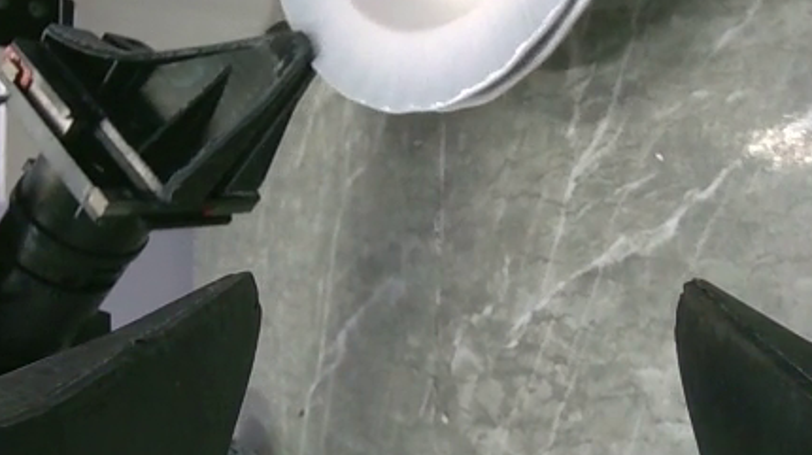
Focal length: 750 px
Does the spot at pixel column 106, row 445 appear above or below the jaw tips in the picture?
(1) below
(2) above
1
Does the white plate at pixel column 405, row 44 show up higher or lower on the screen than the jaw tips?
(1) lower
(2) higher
2
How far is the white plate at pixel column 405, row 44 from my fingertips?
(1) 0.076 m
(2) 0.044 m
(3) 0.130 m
3
